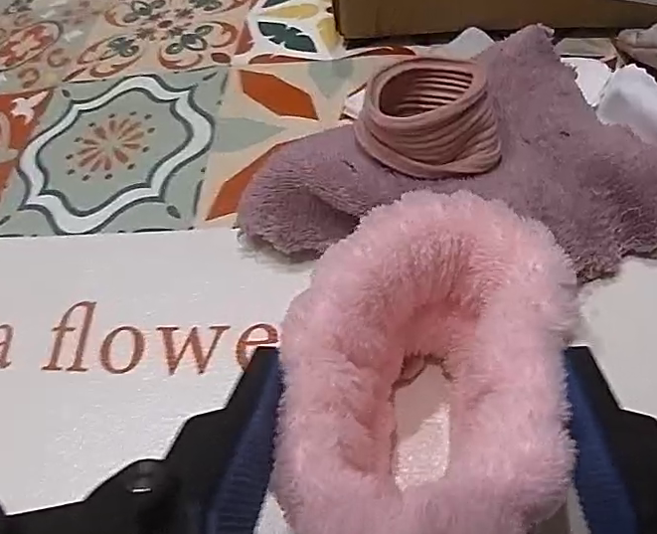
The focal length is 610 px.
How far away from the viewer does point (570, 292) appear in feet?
0.39

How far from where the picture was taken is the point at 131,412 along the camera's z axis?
0.16 meters

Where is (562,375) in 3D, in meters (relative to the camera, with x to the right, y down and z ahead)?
(0.042, 0.020, 0.104)

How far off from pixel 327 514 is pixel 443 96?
134mm

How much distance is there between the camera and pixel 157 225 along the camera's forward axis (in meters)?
0.20

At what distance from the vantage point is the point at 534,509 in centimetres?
8.9

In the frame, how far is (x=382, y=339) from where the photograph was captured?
0.12 metres

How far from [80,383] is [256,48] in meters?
0.18

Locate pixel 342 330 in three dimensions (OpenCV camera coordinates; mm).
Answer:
(2, 12, 115)

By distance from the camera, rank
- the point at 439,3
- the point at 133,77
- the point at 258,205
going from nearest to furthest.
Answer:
1. the point at 258,205
2. the point at 439,3
3. the point at 133,77

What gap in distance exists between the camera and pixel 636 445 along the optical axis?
82 millimetres

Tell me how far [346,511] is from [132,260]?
129 mm

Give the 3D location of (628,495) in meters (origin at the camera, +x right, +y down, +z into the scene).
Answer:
(0.040, 0.033, 0.073)

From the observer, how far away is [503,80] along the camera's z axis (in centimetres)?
19.5

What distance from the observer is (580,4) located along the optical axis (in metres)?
0.24

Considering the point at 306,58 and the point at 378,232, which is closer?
the point at 378,232

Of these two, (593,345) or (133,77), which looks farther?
(133,77)

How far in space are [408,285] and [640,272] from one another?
0.310 feet

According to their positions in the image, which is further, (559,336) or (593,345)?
(593,345)

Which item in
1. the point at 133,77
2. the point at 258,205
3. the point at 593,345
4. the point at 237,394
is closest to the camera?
the point at 237,394

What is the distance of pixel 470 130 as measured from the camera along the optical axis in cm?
16.1

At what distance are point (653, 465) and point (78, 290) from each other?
17.3 centimetres
